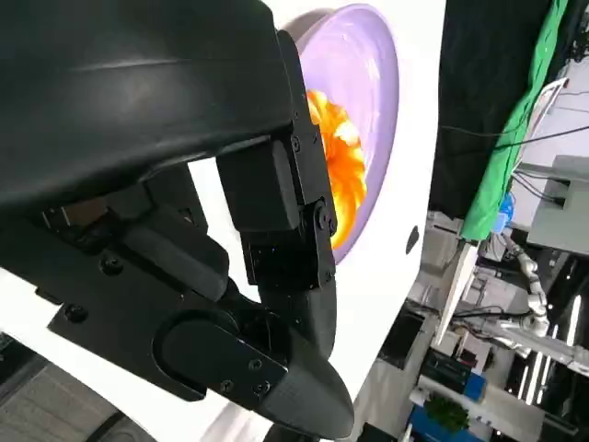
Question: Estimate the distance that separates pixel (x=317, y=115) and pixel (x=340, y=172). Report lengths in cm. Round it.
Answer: 5

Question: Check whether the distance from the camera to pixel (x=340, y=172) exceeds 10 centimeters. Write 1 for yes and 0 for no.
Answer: 1

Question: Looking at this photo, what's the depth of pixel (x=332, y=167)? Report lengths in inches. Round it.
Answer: 10

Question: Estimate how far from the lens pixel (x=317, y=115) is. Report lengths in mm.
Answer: 234

